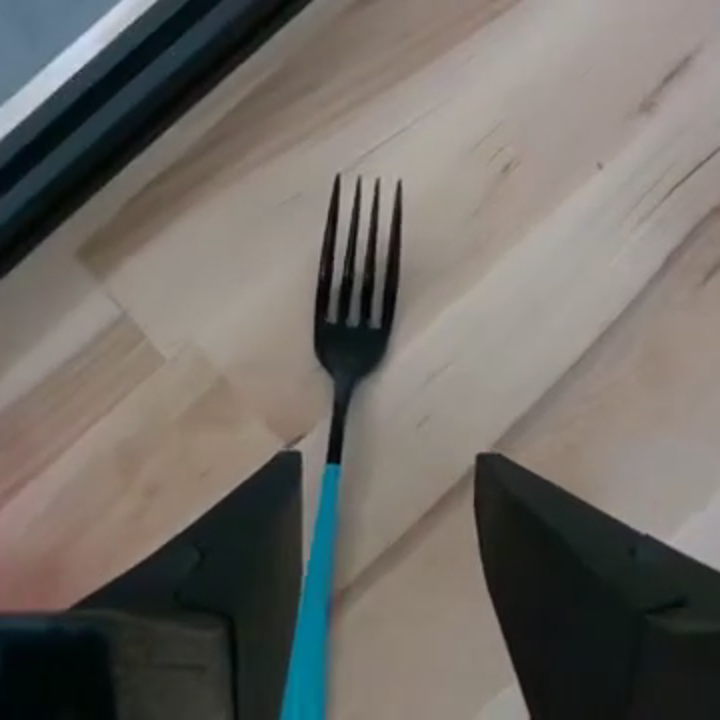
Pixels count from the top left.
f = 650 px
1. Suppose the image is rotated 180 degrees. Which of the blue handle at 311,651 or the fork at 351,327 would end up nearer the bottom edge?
The fork
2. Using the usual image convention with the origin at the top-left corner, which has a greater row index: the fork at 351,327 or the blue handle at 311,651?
The blue handle
